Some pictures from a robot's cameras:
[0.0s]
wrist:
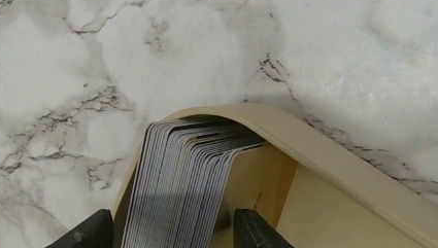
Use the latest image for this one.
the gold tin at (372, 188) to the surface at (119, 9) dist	15.0 cm
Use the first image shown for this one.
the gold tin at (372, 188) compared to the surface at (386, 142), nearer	the gold tin at (372, 188)
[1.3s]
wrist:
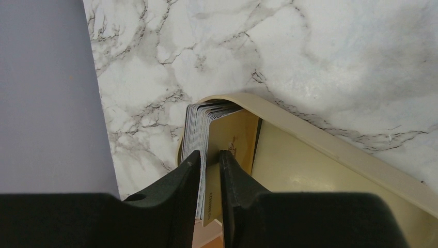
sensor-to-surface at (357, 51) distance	14.4 cm
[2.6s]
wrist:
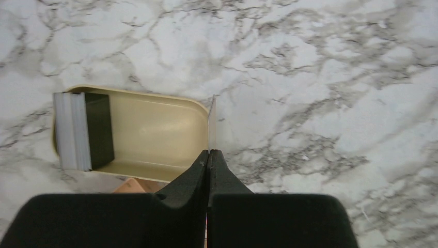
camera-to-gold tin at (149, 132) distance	30.1 cm
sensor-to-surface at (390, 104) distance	30.5 cm
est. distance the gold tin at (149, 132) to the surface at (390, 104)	33.1 cm
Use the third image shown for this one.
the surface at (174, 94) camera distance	29.9 cm
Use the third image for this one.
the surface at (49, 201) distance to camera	3.3 cm
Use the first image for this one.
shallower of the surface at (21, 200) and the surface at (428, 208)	the surface at (428, 208)
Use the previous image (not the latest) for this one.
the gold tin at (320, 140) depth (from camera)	14.5 cm
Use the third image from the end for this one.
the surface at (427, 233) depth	12.8 cm
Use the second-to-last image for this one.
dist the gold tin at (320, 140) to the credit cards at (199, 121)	8.0 cm
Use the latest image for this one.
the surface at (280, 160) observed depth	30.9 cm
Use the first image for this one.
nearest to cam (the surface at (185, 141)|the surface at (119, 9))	the surface at (185, 141)
